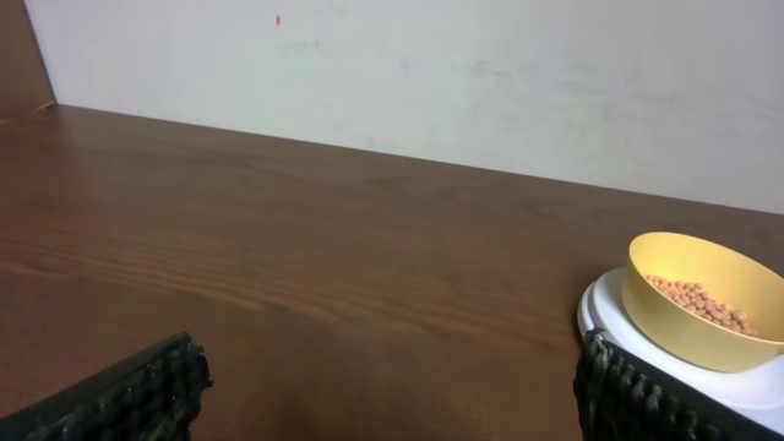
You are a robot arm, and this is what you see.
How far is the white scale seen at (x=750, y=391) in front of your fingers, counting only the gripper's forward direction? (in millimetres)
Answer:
Approximately 115 millimetres.
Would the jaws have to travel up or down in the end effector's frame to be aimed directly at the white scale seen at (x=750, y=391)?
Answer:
For pointing at the white scale seen at (x=750, y=391), the required vertical shift in the gripper's frame is down.
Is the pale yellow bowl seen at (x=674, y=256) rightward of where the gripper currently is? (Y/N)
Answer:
Y.
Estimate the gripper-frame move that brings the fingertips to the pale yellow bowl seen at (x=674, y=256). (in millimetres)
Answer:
Move the gripper 237 millimetres right, 102 millimetres down and 218 millimetres forward.
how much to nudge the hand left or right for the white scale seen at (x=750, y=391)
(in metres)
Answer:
It's 0.235 metres right.
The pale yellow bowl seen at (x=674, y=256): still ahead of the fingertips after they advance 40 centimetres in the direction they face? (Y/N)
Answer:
N.
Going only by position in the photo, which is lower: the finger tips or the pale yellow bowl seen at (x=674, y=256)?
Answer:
In the photo, the finger tips appear lower than the pale yellow bowl seen at (x=674, y=256).
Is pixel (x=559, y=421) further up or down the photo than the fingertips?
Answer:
In the photo, pixel (x=559, y=421) appears further down.
